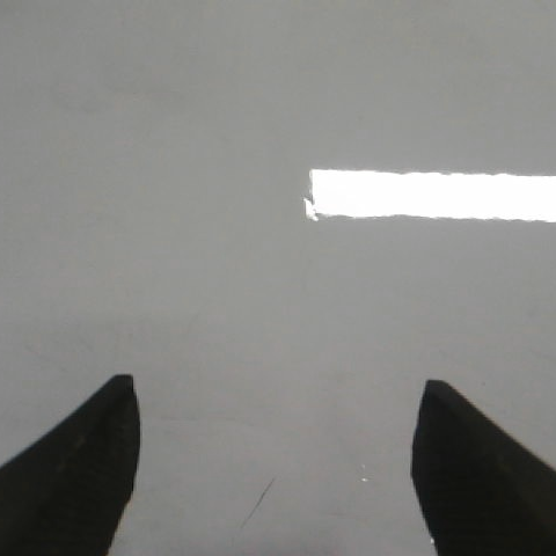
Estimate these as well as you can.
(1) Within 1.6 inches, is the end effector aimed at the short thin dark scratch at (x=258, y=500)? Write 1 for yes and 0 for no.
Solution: 0
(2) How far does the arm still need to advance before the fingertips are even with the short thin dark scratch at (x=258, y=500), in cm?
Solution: 4.7
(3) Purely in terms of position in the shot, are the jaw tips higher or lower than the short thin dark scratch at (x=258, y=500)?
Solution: higher
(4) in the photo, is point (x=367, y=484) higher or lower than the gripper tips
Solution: lower
